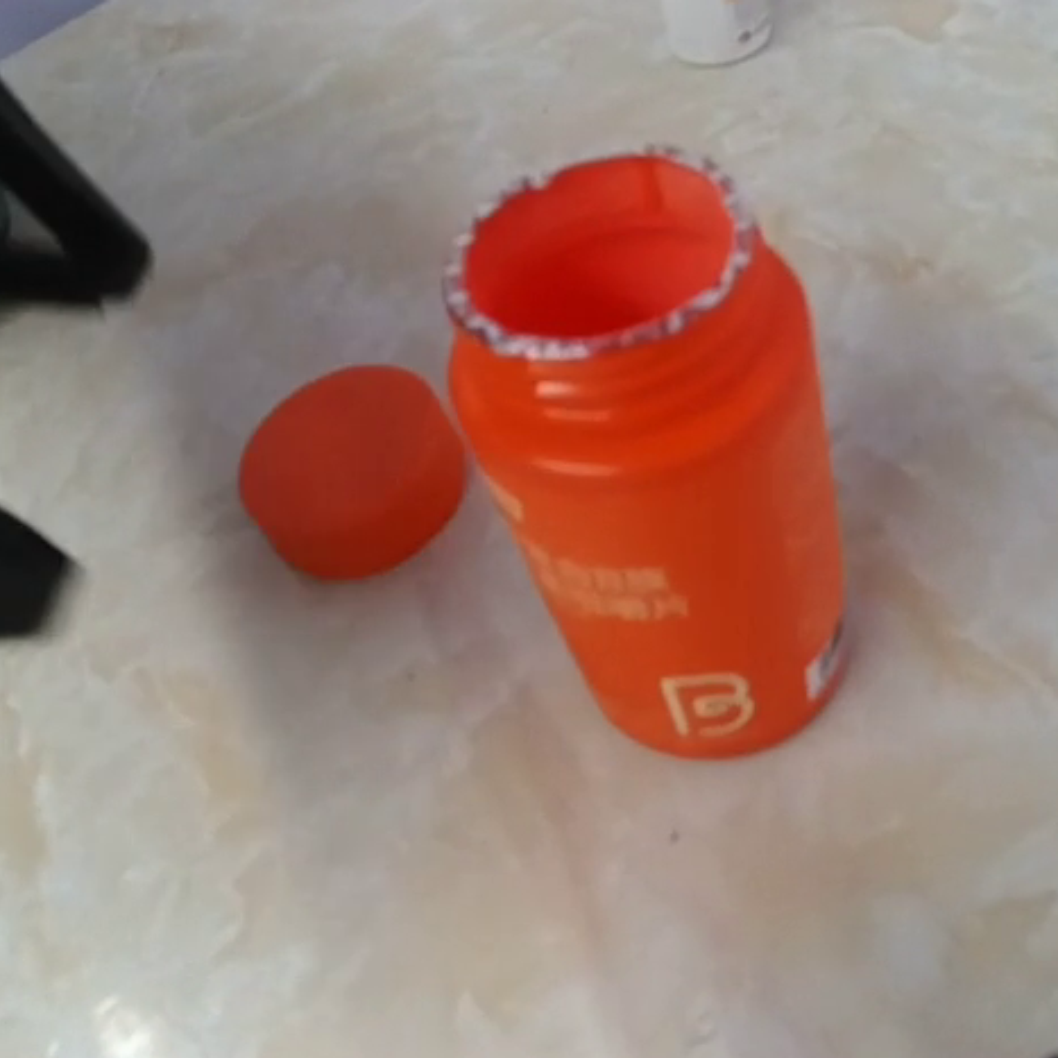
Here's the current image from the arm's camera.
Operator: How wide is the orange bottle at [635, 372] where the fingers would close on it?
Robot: 1.9 in
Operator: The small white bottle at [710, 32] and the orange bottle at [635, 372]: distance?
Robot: 9.7 in
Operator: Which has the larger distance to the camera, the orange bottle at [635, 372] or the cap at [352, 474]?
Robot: the cap
